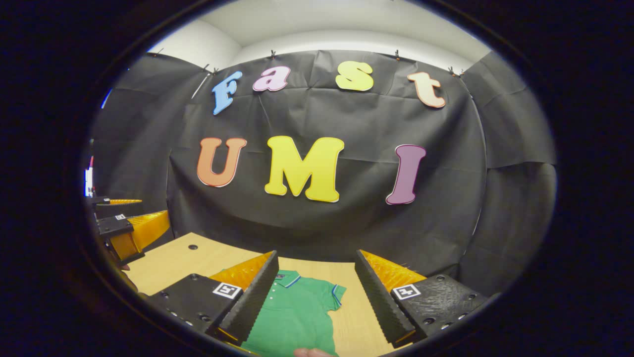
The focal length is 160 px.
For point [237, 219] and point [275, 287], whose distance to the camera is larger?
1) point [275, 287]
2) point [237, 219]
2) point [237, 219]
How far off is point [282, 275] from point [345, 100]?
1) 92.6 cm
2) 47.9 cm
1) 92.6 cm
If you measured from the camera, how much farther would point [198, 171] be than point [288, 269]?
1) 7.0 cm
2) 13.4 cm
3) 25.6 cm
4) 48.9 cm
2) 13.4 cm
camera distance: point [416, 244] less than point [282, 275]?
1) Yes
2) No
2) No
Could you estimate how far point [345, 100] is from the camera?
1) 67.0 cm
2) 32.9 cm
1) 67.0 cm
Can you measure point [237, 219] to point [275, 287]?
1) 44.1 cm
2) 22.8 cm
1) 44.1 cm
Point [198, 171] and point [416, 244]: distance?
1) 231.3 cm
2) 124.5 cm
2) 124.5 cm
